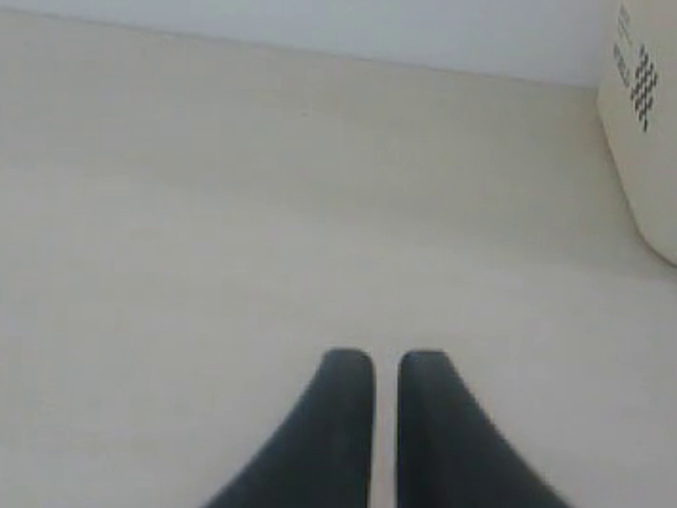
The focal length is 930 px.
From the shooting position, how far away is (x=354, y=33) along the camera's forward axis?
0.662 m

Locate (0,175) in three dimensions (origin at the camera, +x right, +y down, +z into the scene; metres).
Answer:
(-0.184, -0.043, 0.529)

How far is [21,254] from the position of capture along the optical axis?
1.544 ft

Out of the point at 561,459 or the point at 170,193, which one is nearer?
the point at 561,459

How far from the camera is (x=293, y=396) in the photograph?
398 millimetres

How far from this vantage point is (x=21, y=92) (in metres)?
0.615

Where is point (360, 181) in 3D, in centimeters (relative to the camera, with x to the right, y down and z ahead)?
(1.3, -4.2, 54.7)

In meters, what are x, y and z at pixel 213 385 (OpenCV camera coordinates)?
(-0.052, 0.055, 0.401)

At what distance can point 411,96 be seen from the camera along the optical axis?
645 mm

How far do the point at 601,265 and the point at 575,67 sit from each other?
218 mm

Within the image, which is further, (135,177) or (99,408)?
(135,177)

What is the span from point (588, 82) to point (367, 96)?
6.39 inches

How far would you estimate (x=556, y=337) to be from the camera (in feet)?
1.436

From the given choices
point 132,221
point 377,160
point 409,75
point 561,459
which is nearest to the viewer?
point 561,459

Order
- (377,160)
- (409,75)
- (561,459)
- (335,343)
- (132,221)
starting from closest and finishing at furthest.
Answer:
(561,459), (335,343), (132,221), (377,160), (409,75)

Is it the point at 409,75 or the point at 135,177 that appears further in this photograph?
the point at 409,75

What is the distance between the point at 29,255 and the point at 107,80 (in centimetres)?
20.3

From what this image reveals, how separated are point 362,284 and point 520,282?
3.19 inches

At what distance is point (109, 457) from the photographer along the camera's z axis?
36.8cm

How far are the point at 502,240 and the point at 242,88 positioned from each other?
9.13 inches

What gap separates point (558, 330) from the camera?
0.443 metres

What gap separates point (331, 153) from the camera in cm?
57.3

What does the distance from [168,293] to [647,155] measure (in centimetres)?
25.9
